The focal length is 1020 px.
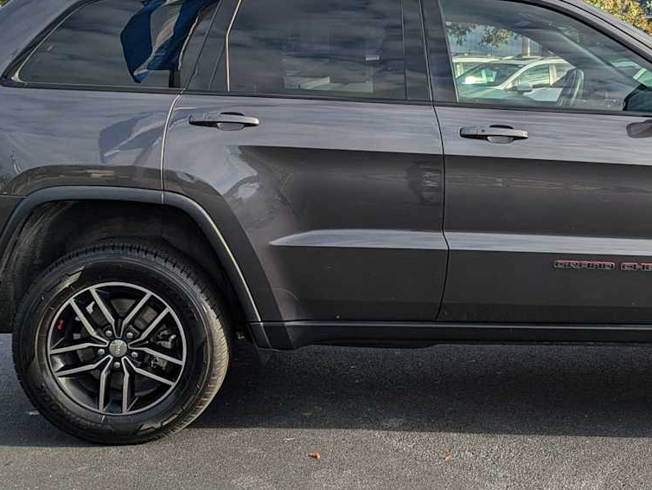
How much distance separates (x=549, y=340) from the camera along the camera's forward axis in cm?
419

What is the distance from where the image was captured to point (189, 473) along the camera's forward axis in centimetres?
403

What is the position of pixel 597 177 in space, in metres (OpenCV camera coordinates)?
(1.07, -0.27, 3.94)

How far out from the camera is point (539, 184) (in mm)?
3964

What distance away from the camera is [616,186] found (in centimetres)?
395

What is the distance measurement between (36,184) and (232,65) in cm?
90

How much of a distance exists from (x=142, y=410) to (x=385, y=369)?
147 cm

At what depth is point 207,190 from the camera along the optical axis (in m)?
4.08

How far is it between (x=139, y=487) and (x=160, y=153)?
4.18 ft

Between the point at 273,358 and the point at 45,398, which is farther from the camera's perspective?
the point at 273,358

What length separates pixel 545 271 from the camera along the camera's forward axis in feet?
13.2

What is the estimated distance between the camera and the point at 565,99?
4.04m

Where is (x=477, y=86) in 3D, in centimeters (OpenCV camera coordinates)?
(61, -64, 407)

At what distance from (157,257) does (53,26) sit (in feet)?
3.44

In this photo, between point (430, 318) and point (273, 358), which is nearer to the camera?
point (430, 318)

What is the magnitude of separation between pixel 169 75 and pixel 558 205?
1653 millimetres

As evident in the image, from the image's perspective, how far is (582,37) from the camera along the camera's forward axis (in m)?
4.11

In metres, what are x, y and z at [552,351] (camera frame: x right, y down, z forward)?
(1.24, 0.58, 5.52)

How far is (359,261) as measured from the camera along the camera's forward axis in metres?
4.09

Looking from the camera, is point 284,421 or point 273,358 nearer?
point 284,421

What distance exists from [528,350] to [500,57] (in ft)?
6.61
